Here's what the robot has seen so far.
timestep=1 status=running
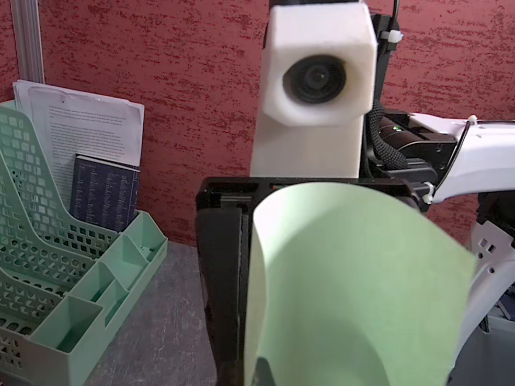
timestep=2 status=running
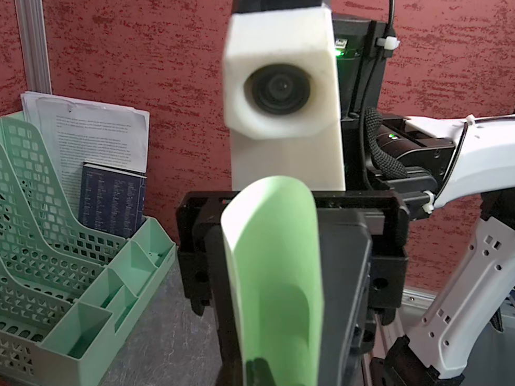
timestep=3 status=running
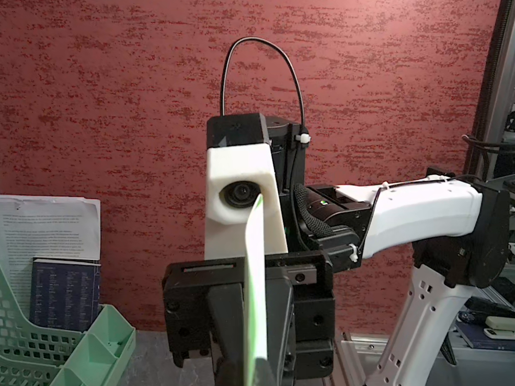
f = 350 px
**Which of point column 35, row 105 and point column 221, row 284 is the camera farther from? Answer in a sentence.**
I think point column 35, row 105.

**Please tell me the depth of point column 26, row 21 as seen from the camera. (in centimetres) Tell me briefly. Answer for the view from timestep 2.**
About 64.6 centimetres.

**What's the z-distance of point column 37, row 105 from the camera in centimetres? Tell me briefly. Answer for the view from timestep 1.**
65.8 centimetres from the camera.

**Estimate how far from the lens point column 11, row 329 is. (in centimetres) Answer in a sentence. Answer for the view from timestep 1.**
It's 56.5 centimetres away.

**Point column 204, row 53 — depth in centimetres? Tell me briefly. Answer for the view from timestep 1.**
Around 66.1 centimetres.

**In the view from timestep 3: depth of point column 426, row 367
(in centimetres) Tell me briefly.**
Roughly 48.9 centimetres from the viewpoint.

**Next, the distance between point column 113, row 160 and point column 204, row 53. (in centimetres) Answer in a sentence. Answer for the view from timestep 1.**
I'd say 27.4 centimetres.

